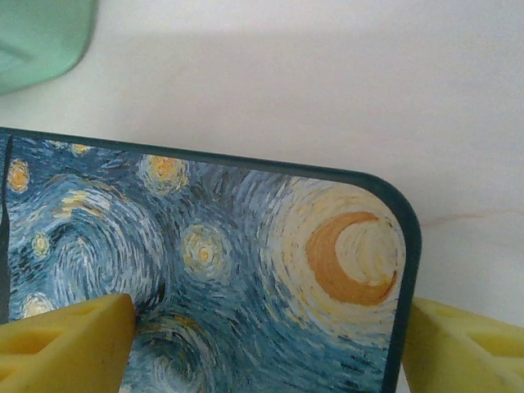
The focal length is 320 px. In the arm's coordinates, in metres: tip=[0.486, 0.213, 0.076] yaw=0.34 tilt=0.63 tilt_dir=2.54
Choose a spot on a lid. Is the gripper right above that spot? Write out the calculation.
Lid: pixel (246, 270)
Spot straight below the gripper: (264, 311)
Error right in the image ≈ 0.003 m
Error up in the image ≈ 0.016 m
Image right, in the arm's axes = (cos(yaw), sin(yaw)) = (cos(0.34), sin(0.34)) = (0.943, 0.333)
Image up, in the arm's axes = (-sin(yaw), cos(yaw)) = (-0.333, 0.943)
Move = error right × image right + error up × image up = 0.003 × (0.943, 0.333) + 0.016 × (-0.333, 0.943) = (-0.002, 0.016) m
Target = tip + move = (0.486, 0.213) + (-0.002, 0.016) = (0.484, 0.229) m
Distance to move = √((-0.002)² + 0.016²) = 0.016 m
Lined up (within 0.02 m)? 0.016 < 0.02, so yes
